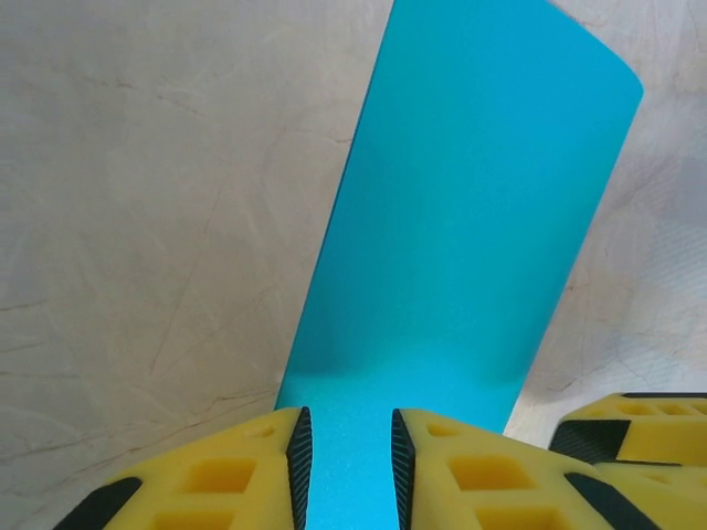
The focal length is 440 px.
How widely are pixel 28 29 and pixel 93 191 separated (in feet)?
0.069

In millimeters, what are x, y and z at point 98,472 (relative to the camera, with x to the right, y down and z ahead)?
(-45, 37, 77)

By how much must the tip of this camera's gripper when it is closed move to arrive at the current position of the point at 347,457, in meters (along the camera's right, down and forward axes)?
(-0.001, 0.016, 0.022)

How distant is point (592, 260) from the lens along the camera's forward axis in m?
0.164

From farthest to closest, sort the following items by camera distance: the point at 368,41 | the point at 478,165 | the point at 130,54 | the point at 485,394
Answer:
the point at 485,394 → the point at 478,165 → the point at 368,41 → the point at 130,54

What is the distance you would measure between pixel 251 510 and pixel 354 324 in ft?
0.172

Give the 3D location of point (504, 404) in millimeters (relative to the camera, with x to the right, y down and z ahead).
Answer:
(57, 50, 156)

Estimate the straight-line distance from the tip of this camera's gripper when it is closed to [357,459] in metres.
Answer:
0.030

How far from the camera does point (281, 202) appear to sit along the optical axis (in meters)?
0.081

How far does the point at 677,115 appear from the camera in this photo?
167 mm

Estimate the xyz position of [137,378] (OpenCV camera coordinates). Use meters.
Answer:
(-0.037, 0.020, 0.076)

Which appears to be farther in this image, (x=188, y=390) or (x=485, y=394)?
(x=485, y=394)

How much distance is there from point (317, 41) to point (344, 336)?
0.061 metres

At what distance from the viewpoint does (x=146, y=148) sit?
65 mm

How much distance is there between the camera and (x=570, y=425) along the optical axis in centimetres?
13.9

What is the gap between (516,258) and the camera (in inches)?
5.20

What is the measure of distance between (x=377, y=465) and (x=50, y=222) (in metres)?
0.101

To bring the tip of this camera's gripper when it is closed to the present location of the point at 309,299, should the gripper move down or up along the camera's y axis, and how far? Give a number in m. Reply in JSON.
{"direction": "up", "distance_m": 0.028}

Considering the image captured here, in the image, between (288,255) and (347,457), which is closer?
(288,255)

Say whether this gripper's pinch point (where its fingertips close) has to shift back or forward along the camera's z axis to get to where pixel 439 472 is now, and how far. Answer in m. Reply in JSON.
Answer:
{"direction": "back", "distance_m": 0.030}

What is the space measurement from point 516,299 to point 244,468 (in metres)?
0.102

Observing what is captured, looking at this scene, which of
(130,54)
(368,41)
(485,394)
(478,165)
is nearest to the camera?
(130,54)

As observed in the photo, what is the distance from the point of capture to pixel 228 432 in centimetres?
7.6

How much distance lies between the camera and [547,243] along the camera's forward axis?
0.140 metres

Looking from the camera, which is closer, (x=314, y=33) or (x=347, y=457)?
(x=314, y=33)

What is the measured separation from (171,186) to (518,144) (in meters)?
0.090

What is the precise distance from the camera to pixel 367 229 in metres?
0.095
